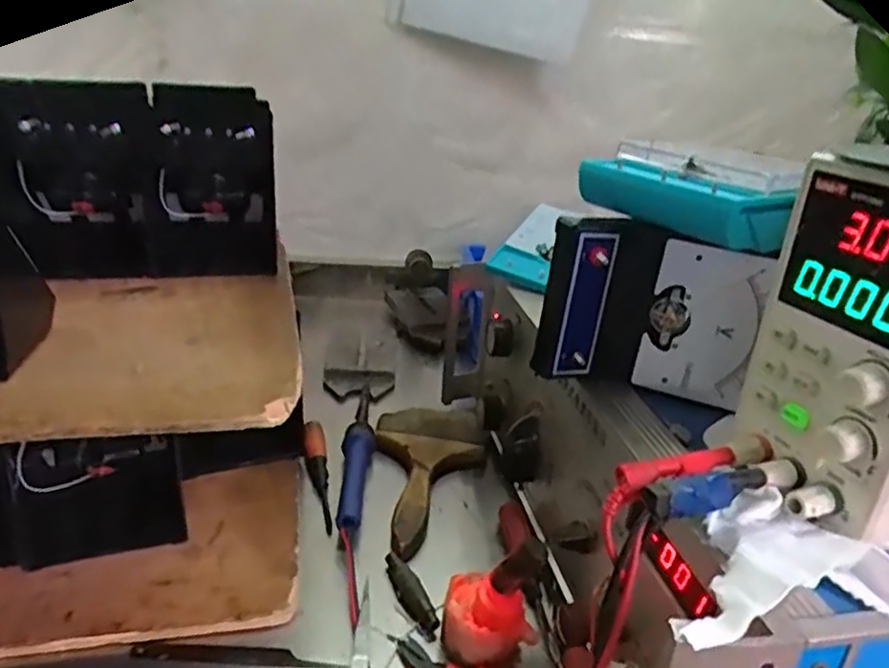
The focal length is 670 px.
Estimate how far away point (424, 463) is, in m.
0.543
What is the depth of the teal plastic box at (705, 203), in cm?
37.1
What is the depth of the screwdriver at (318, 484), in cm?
54.4
